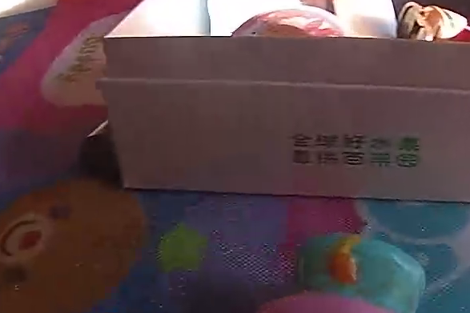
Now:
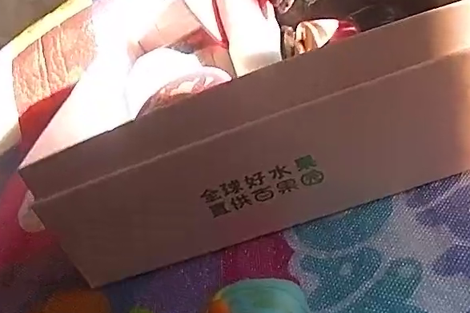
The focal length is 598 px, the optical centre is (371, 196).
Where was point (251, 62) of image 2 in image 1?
[361, 22]
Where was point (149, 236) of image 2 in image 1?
[218, 157]
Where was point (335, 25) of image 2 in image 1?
[463, 22]
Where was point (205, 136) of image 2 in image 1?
[330, 81]
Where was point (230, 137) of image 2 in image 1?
[355, 92]
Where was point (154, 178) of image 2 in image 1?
[255, 102]
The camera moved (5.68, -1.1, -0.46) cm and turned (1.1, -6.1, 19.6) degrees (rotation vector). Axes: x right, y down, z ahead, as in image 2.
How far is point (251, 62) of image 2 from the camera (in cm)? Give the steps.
Match in image 1: (361, 22)
Lens distortion: too large to triangulate
Depth by eye: about 28.0 cm
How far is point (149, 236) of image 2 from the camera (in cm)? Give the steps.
Match in image 1: (218, 157)
Lens distortion: too large to triangulate
Depth by eye: about 23.9 cm
